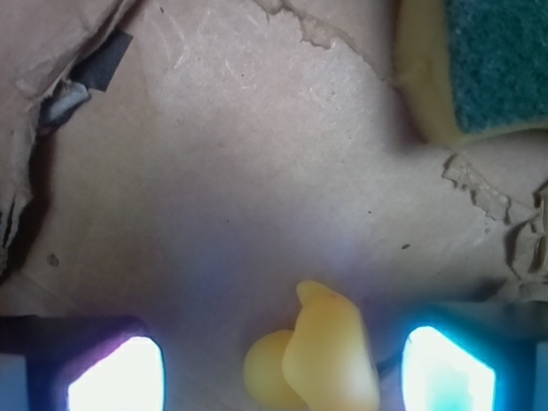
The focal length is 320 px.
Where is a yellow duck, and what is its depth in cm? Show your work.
Pixel: (316, 365)
Endpoints: (276, 332), (378, 408)
Apparent size = √((378 − 276)² + (408 − 332)²) = 127 px
Physical size ≈ 2.6 cm
Depth = focal length × physical size ÷ apparent size = 320 × 2.6 ÷ 127 = 6.6 cm
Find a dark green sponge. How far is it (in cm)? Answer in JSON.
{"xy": [519, 36], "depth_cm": 4.4}
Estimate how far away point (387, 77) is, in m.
0.072
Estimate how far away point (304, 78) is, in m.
0.071
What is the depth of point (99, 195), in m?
0.074
